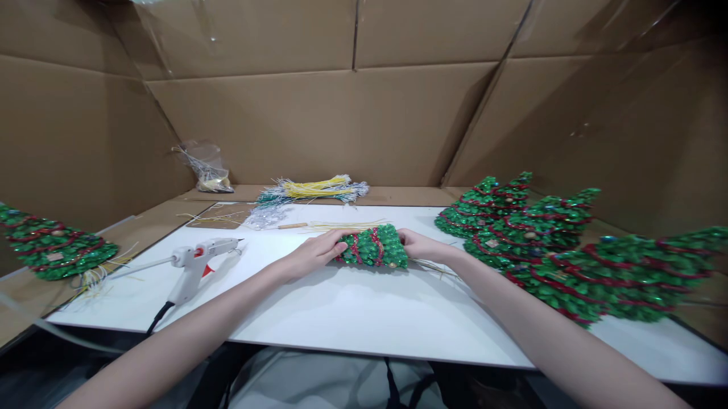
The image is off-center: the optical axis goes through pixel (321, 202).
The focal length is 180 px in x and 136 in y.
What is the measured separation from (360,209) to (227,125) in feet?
1.85

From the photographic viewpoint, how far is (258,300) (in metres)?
0.24

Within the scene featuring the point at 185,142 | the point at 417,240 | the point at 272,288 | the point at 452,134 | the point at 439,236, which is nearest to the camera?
the point at 272,288

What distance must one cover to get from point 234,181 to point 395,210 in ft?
2.12

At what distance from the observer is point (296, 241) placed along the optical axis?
40.0 cm

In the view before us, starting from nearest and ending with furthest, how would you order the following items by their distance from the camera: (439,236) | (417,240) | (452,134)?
(417,240) < (439,236) < (452,134)

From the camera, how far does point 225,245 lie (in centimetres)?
31.6

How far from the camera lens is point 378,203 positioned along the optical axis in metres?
0.55

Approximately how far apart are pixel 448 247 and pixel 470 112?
54.1cm

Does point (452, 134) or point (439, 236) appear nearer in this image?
point (439, 236)

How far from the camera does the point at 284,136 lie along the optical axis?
0.61 metres

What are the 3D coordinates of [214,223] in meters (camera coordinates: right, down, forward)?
(-0.280, 0.072, 0.467)

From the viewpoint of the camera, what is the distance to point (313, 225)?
17.64 inches

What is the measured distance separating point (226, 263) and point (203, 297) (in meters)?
0.08

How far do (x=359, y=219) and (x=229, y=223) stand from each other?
34.1 centimetres

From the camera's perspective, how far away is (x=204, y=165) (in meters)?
0.67

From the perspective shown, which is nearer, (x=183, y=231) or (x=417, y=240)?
(x=417, y=240)

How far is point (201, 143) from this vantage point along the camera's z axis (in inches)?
24.91

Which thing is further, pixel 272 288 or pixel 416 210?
pixel 416 210

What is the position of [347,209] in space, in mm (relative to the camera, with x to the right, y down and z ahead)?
(79, 26, 521)

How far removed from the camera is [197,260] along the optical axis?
0.893 ft

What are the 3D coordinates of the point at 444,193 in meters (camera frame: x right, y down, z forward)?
(0.422, -0.043, 0.607)

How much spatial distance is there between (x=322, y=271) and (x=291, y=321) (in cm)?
10.1
